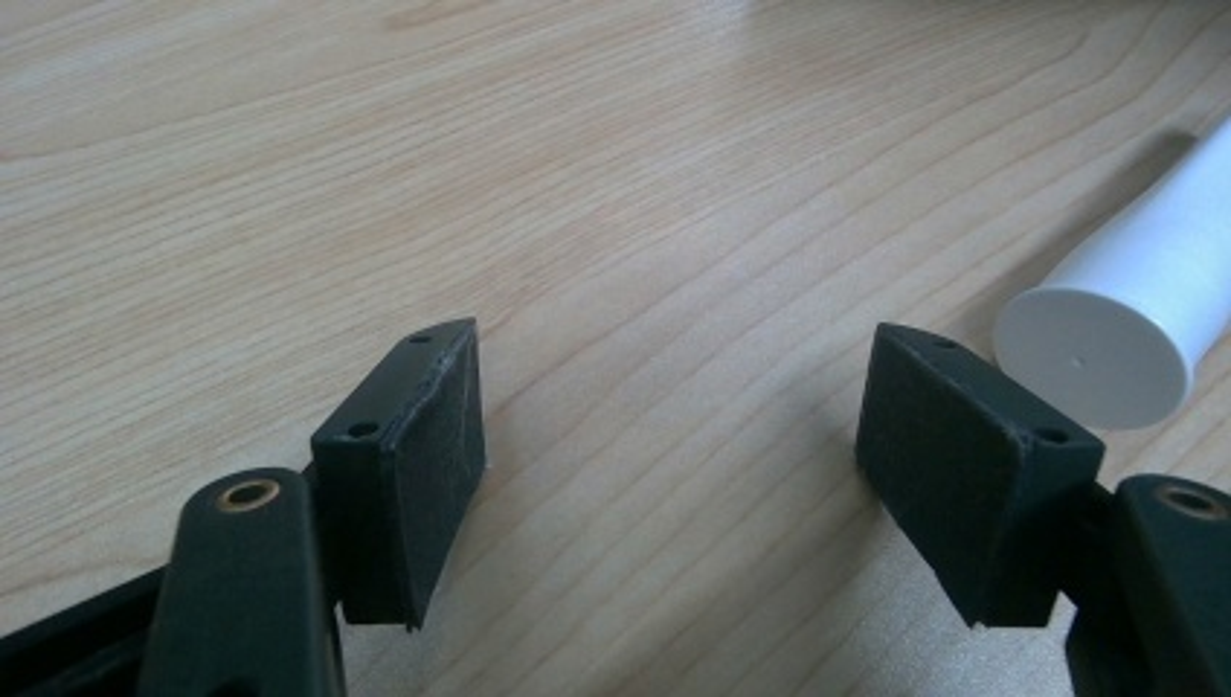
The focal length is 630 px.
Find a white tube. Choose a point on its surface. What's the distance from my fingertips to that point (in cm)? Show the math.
Where the fingertips would meet: pixel (669, 390), depth: about 11.4 cm
White tube: pixel (1148, 297), depth: about 9.0 cm
Ahead = object depth - fingertip depth = 9.0 - 11.4 = -2.4 cm
Right of the fingertips: about 6.7 cm
Down from the fingertips: about -1.5 cm
Total distance = sqrt(ahead^2 + right^2 + down^2) = sqrt((-2.4)^2 + 6.7^2 + (-1.5)^2) = 7.3 cm
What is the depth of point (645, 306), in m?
0.119
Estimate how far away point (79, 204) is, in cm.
13.0
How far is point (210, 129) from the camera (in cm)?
14.0
